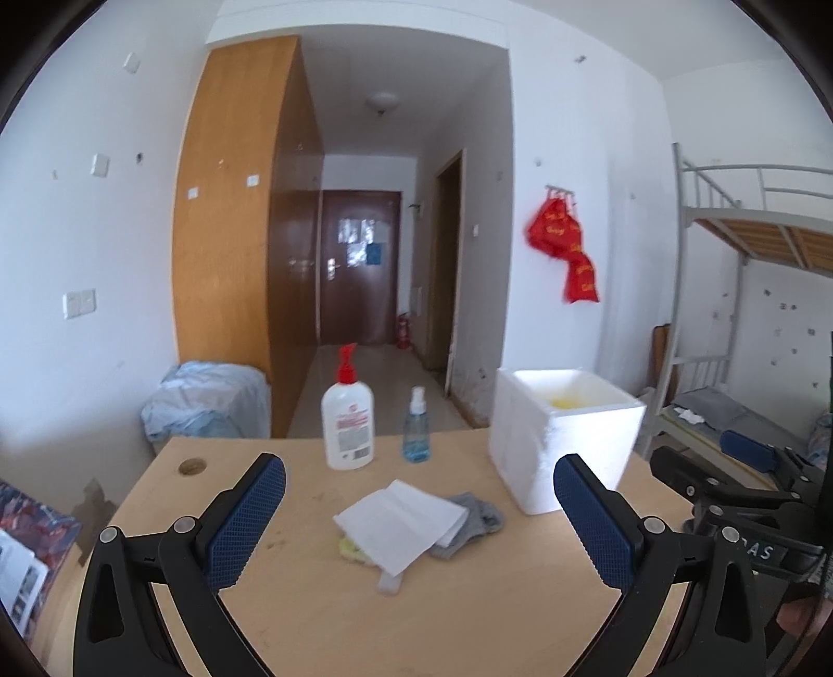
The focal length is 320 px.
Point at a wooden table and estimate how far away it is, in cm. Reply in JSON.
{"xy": [521, 615], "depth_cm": 24.1}
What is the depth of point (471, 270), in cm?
211.7
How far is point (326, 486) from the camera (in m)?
0.445
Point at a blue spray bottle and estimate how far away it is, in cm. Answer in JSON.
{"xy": [417, 435], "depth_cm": 51.7}
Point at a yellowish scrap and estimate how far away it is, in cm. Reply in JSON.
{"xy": [351, 549], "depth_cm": 32.2}
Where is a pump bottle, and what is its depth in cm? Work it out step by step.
Location: (348, 424)
Edge pixels: (321, 407), (373, 406)
Size in pixels = sqrt((373 - 321)^2 + (407 - 406)^2) = 52 px
Real size ≈ 8.0 cm
Distance from the camera = focal length * real size / size in pixels = 320 * 8.0 / 52 = 49.2 cm
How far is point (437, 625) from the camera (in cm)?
23.6
